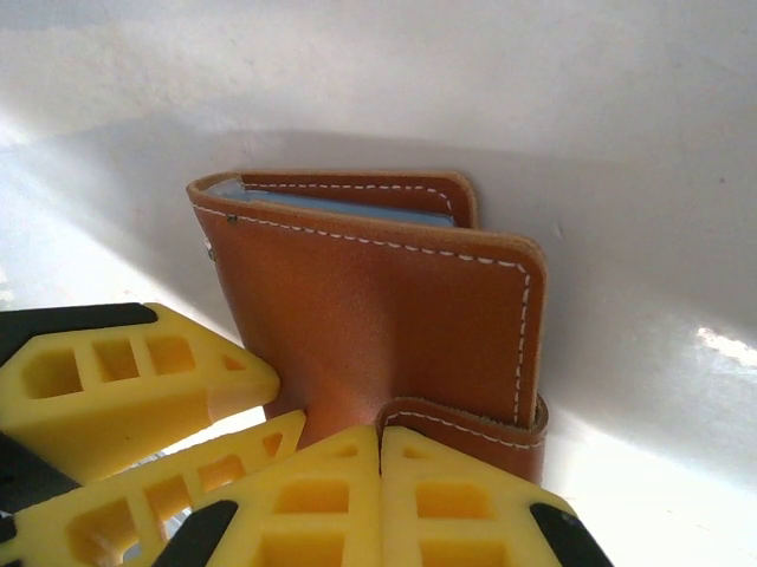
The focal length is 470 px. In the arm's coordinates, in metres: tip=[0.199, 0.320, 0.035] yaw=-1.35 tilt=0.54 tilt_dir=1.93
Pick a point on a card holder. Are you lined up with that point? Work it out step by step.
Card holder: at (385, 321)
Going straight down, the gripper lands at: (433, 380)
Offset right in the picture ≈ -0.002 m
Offset up in the picture ≈ 0.027 m
Picture right, in the arm's axes = (cos(yaw), sin(yaw)) = (cos(-1.35), sin(-1.35)) = (0.219, -0.976)
Picture up, in the arm's axes = (-sin(yaw), cos(yaw)) = (0.976, 0.219)
Move = offset right * picture right + offset up * picture up = -0.002 * (0.219, -0.976) + 0.027 * (0.976, 0.219) = (0.026, 0.008) m
New position = tip + move = (0.199, 0.320) + (0.026, 0.008) = (0.225, 0.328) m
Length of the move = sqrt(0.026^2 + 0.008^2) = 0.027 m
Lined up (within 0.02 m)? 0.027 >= 0.02, so no
